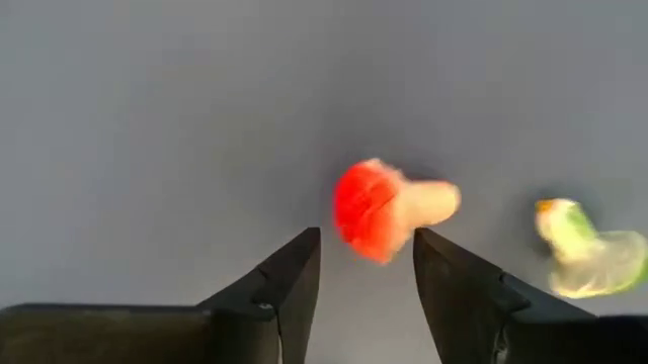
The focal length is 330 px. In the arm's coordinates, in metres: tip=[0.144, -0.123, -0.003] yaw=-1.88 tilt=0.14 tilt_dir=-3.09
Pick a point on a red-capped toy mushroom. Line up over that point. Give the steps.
Red-capped toy mushroom: at (390, 208)
Where the gripper would land: (353, 223)
Gap right in the picture: about 0.013 m
Gap up in the picture: about 0.006 m
Picture right, in the arm's axes = (cos(yaw), sin(yaw)) = (cos(-1.88), sin(-1.88)) = (-0.304, -0.953)
Picture up, in the arm's axes = (-sin(yaw), cos(yaw)) = (0.953, -0.304)
Move = gap right * picture right + gap up * picture up = 0.013 * (-0.304, -0.953) + 0.006 * (0.953, -0.304) = (0.002, -0.014) m
Goal = tip + move = (0.144, -0.123) + (0.002, -0.014) = (0.146, -0.137) m
Distance to move = sqrt(0.002^2 + (-0.014)^2) = 0.014 m
Lined up before the move (within 0.02 m)? 0.014 < 0.02, so yes
